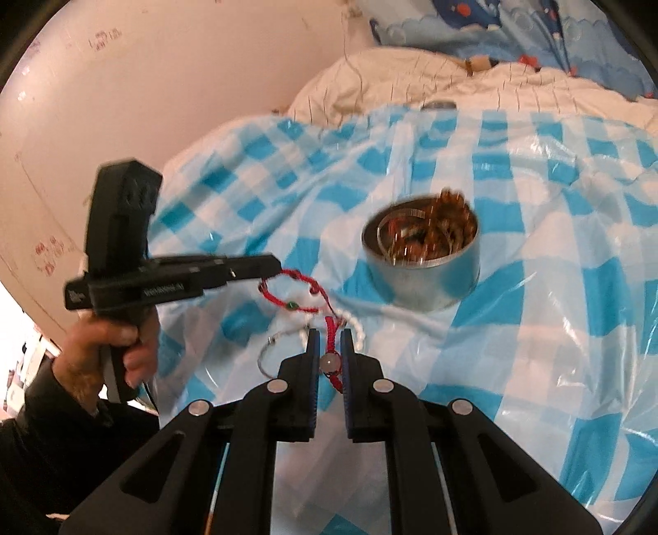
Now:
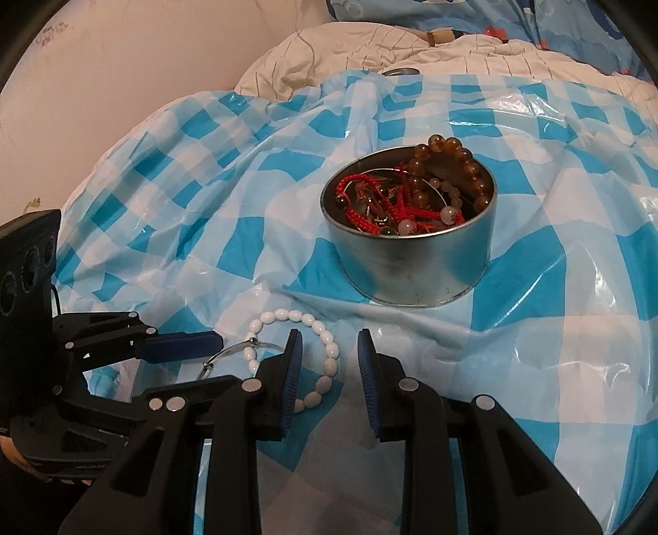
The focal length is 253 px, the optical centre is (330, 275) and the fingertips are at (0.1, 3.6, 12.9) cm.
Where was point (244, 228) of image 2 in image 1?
[302, 245]
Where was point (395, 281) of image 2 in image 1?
[406, 294]
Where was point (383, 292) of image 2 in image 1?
[398, 300]
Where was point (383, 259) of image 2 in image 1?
[398, 280]
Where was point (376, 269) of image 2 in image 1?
[394, 285]
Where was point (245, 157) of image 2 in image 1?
[304, 186]
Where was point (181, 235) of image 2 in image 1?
[247, 244]
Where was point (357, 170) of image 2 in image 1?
[388, 213]
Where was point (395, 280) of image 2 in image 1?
[405, 293]
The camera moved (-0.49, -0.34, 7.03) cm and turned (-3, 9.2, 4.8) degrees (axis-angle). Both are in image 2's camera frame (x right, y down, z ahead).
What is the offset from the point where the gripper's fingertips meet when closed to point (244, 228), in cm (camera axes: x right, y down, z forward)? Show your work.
Match in image 1: (302, 245)
Lens distortion: too large to triangulate
Depth by eye ≈ 22.5 cm
Right of the camera ≈ -8.0 cm
Down from the camera ≈ -4.5 cm
Offset = (right, down, depth) − fingertips = (-8.0, -4.5, 22.5) − (0.1, 3.6, 12.9) = (-8.1, -8.1, 9.6) cm
Between the fingers? no
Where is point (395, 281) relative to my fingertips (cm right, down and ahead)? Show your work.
Match in image 1: (406, 294)
Lens distortion: small
Corrected for the turn = (406, 294) rotated by (3, -9.2, -4.8) degrees = (364, 276)
Disparity in x = 364 − 395 = -31 px
Pixels from centre = 364 − 330 = 34 px
Depth = (focal length × move right − pixels from centre × move ahead) ÷ disparity = (253 × (-0.49) − 34 × 7.03) ÷ (-31) = (-123.97 − 239.02) ÷ (-31) = -362.99 ÷ (-31) = 11.7 cm
Right of the camera = (x − centre x) × depth ÷ focal length = (395 − 330) × 11.7 ÷ 253 = 3.0 cm
Down from the camera = (y − centre y) × depth ÷ focal length = (281 − 275) × 11.7 ÷ 253 = 0.3 cm
Offset = (right, down, depth) − fingertips = (3.0, 0.3, 11.7) − (0.1, 3.6, 12.9) = (2.9, -3.3, -1.2) cm
Between the fingers? no
